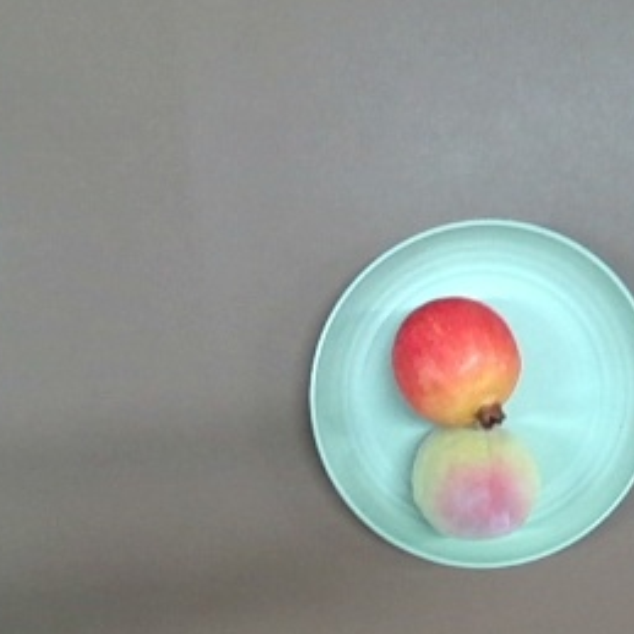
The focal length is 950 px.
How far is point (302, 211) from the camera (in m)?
0.600
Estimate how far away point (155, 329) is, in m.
0.612
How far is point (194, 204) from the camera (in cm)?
59.7
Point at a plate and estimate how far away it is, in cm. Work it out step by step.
Position in the image: (583, 405)
Endpoints: (485, 221), (485, 566)
Apparent size = 566 − 221 = 345 px
True size ≈ 22.5 cm
Distance = focal length × true size / apparent size = 950 × 22.5 / 345 = 62.0 cm
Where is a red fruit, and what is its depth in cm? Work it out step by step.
Position in the image: (451, 356)
Endpoints: (452, 425), (460, 298)
Apparent size = √((460 − 452)² + (425 − 298)²) = 127 px
True size ≈ 7.5 cm
Distance = focal length × true size / apparent size = 950 × 7.5 / 127 = 56.1 cm
